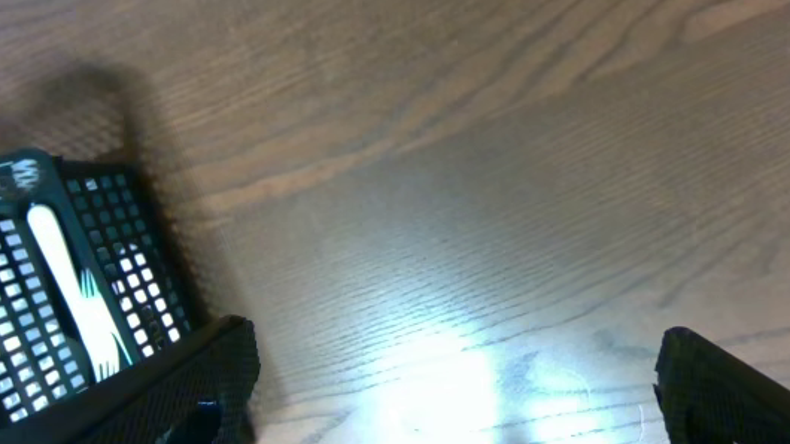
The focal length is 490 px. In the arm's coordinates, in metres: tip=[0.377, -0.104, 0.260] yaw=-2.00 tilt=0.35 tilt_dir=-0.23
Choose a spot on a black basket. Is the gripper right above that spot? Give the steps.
Black basket: at (38, 365)
Where the gripper would land: (481, 198)
Gap right in the picture ≈ -0.335 m
Gap up in the picture ≈ -0.129 m
Picture right, in the arm's axes = (cos(yaw), sin(yaw)) = (cos(-2.00), sin(-2.00)) = (-0.416, -0.909)
Picture up, in the arm's axes = (-sin(yaw), cos(yaw)) = (0.909, -0.416)
Move = gap right × picture right + gap up × picture up = -0.335 × (-0.416, -0.909) + (-0.129) × (0.909, -0.416) = (0.022, 0.358) m
Target = tip + move = (0.377, -0.104) + (0.022, 0.358) = (0.399, 0.254) m
Distance to move = √(0.022² + 0.358²) = 0.359 m
Lined up (within 0.02 m)? 0.359 ≥ 0.02, so no
